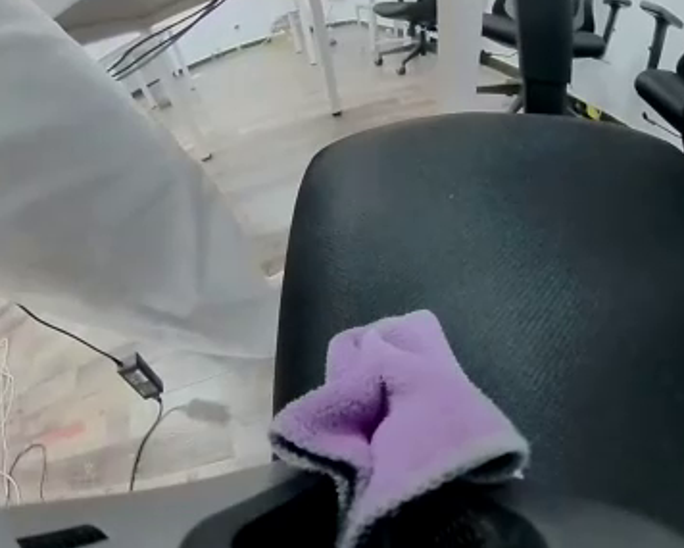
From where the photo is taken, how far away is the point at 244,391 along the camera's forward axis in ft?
1.919

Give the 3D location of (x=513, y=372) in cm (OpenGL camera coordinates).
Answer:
(7.8, -4.4, -11.2)

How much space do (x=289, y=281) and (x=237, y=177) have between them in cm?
119.6

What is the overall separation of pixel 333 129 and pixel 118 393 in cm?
132.6

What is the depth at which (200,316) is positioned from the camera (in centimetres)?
35.9

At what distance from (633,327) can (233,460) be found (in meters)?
0.646

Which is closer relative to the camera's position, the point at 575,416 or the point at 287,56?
the point at 575,416

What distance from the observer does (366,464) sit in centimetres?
7.6

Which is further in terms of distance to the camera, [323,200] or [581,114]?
[581,114]

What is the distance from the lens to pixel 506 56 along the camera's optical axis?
1576 millimetres

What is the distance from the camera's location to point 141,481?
504mm

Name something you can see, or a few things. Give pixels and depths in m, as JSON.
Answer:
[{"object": "dark seat", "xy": [588, 283], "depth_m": 0.127}, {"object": "purple cloth", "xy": [389, 397], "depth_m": 0.092}]

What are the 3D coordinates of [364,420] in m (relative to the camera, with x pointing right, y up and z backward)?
(0.007, -0.048, -0.088)

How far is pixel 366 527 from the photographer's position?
0.212ft

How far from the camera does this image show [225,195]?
116.1 centimetres

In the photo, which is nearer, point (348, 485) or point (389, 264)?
point (348, 485)

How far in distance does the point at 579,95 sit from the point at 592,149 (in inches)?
63.98

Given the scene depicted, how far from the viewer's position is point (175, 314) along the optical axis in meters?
0.329
